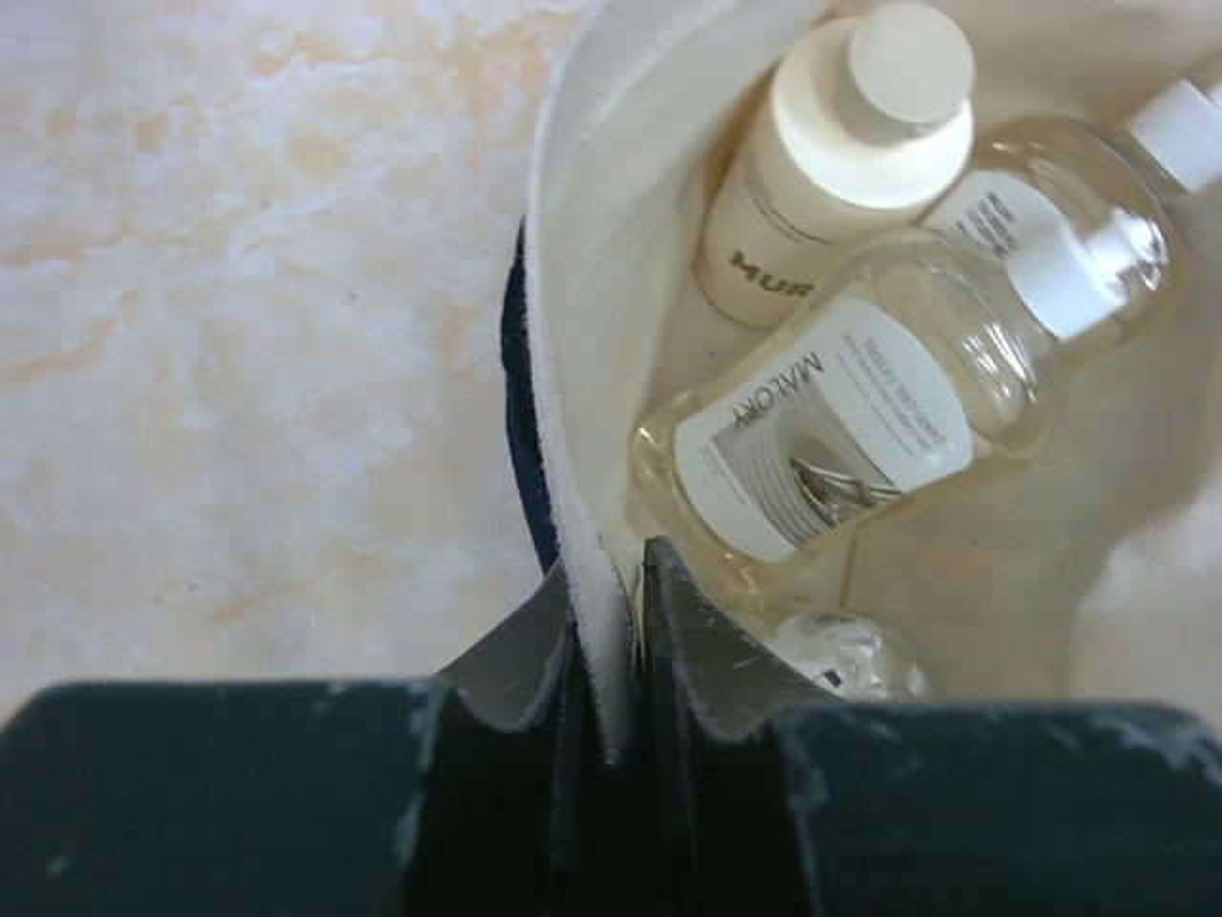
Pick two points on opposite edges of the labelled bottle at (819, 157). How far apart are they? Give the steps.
Actual size ≈ 12.4 cm
Edge pixels: (697, 254), (965, 42)
Size in pixels = √((965 − 697)² + (254 − 42)²) = 342 px
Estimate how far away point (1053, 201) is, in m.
0.24
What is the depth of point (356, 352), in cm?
33.8
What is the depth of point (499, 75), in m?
0.36
